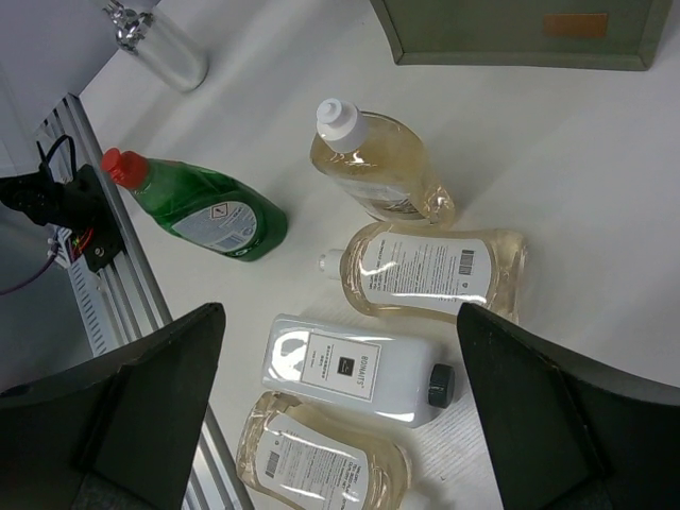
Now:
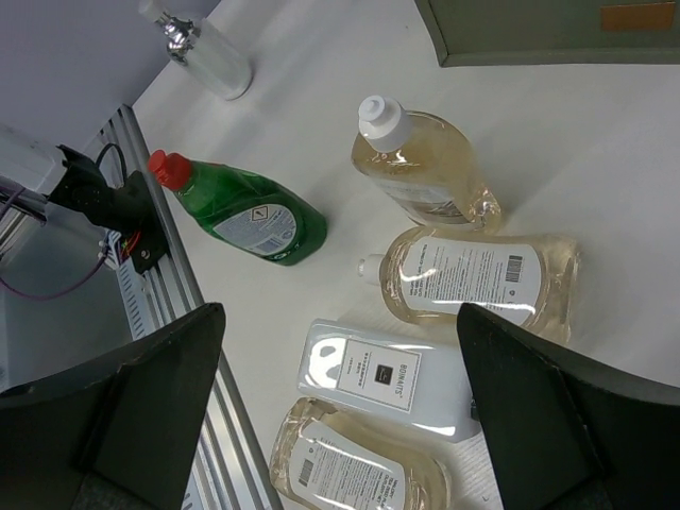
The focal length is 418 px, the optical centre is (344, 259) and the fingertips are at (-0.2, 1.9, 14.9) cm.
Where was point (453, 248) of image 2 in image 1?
[409, 243]
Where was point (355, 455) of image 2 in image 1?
[320, 445]
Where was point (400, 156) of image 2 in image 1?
[357, 157]
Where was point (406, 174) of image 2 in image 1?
[363, 173]
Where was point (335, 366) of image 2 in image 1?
[298, 359]
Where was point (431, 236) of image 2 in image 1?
[389, 231]
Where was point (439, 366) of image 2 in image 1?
[398, 356]
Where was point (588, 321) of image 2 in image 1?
[533, 309]
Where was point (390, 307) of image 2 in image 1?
[350, 301]
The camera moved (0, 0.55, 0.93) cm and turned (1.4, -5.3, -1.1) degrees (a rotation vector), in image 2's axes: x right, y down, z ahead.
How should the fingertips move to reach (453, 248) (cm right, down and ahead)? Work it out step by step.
Match in image 1: (409, 243)
Lens distortion: small
With the camera's turn undone = (409, 243) rotated by (-1.4, 5.3, 1.1) degrees = (449, 255)
Shift in y = 255 − 248 = 7 px, too small to triangulate
Depth by eye ≈ 35.6 cm
Right of the camera = (x − centre x) × depth / focal length = (453 − 344) × 35.6 / 418 = 9.3 cm
Down from the camera = (y − centre y) × depth / focal length = (248 − 259) × 35.6 / 418 = -0.9 cm
Offset = (right, down, depth) − fingertips = (9.3, -0.9, 35.6) − (-0.2, 1.9, 14.9) = (9.5, -2.8, 20.7) cm
Between the fingers? no
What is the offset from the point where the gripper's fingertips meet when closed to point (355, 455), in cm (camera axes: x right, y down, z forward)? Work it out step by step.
Match in image 1: (320, 445)
Lens distortion: small
With the camera's turn undone = (320, 445) rotated by (-1.4, 5.3, 1.1) degrees = (355, 457)
Shift in y = 457 − 455 = 2 px, too small to triangulate
Depth by eye ≈ 34.9 cm
Right of the camera = (x − centre x) × depth / focal length = (355 − 344) × 34.9 / 418 = 0.9 cm
Down from the camera = (y − centre y) × depth / focal length = (455 − 259) × 34.9 / 418 = 16.4 cm
Offset = (right, down, depth) − fingertips = (0.9, 16.4, 34.9) − (-0.2, 1.9, 14.9) = (1.1, 14.5, 20.0) cm
Between the fingers? no
